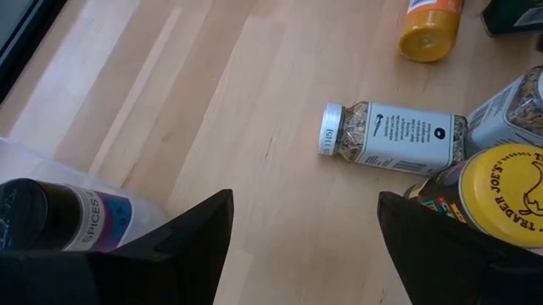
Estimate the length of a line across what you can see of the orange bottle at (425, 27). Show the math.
True size ≈ 4.5 cm
Opposite edges: (404, 23), (457, 34)
Size in pixels = √((457 - 404)² + (34 - 23)²) = 54 px
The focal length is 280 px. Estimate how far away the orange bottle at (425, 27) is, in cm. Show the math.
Depth = focal length · true size / size in pixels = 280 · 4.5 / 54 = 23.3 cm
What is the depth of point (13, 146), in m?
0.302
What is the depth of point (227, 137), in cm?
27.4
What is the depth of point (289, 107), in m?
0.276
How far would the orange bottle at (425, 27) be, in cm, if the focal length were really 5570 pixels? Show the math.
Depth = focal length · true size / size in pixels = 5570 · 4.5 / 54 = 464.2 cm
